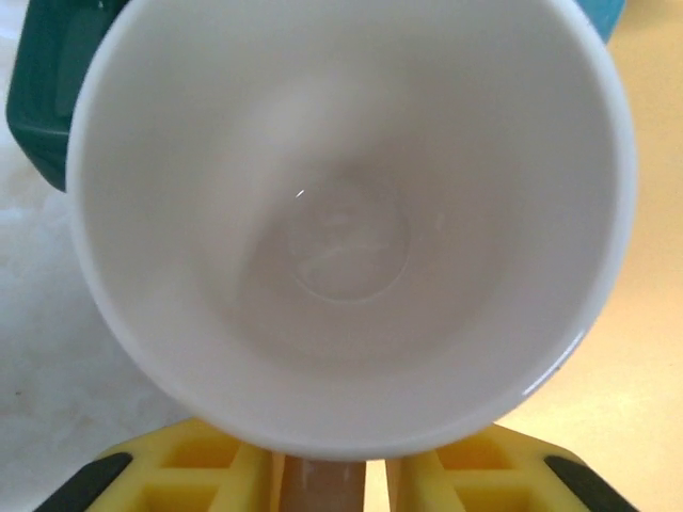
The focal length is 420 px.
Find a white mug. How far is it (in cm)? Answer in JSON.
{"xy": [352, 208], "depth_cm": 14.1}
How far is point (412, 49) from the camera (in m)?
0.081
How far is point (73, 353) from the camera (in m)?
0.167
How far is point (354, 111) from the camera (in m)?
0.105
